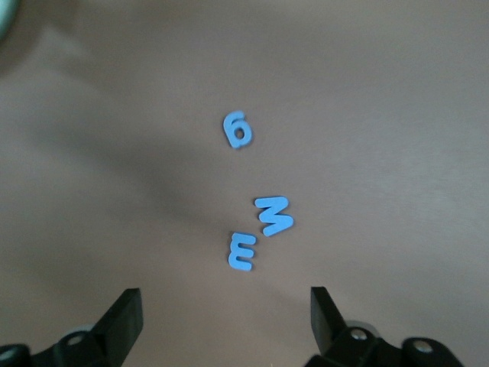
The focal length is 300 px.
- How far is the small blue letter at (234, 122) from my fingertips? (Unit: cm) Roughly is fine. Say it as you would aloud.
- seventeen centimetres
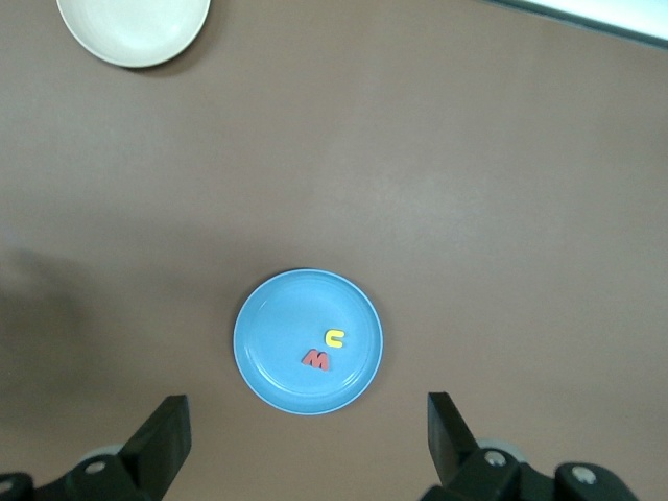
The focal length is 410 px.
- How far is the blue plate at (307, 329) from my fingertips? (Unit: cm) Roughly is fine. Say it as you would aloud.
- thirty-nine centimetres
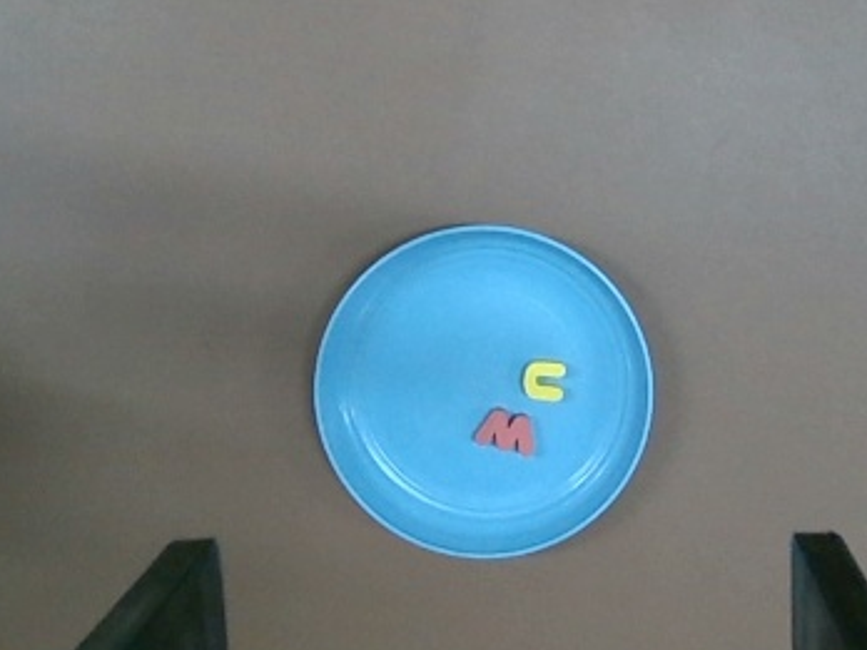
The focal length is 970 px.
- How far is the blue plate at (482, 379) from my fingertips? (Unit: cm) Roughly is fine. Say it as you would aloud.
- forty-two centimetres
